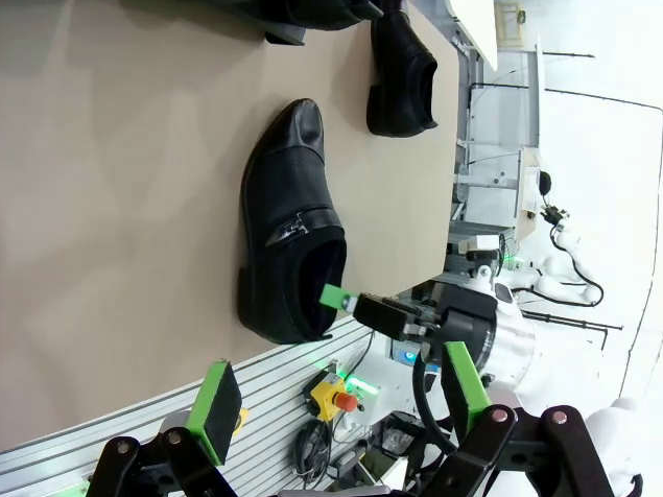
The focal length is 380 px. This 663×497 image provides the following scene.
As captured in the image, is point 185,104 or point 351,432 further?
point 351,432

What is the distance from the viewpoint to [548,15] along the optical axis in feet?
10.244

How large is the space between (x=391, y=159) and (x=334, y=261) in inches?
12.36

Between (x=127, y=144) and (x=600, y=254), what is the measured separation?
3.802 m

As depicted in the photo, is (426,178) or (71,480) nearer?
(71,480)

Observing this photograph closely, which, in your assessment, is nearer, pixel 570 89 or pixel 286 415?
pixel 286 415

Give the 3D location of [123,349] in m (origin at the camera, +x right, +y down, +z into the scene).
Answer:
(-0.189, 0.091, 0.300)

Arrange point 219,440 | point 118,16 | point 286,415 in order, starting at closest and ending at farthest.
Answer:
1. point 219,440
2. point 118,16
3. point 286,415

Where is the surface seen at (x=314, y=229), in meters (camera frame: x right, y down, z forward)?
(-0.016, -0.019, 0.365)

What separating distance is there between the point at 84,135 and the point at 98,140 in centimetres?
1.4

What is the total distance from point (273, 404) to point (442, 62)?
839 mm

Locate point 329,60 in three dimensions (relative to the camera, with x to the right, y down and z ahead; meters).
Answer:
(-0.003, -0.255, 0.471)

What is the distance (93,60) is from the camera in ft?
0.767

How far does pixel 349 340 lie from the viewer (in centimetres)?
89.9

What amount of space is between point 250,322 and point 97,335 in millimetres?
168

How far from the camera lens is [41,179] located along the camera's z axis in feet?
0.726

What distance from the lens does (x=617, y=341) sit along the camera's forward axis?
110.00 inches

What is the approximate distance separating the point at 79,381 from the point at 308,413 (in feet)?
2.054

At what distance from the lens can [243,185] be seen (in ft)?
1.291

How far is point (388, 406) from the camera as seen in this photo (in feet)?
2.798

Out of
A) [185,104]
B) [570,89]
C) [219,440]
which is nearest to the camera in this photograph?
[219,440]

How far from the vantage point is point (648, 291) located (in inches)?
102.97

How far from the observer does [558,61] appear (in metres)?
3.119
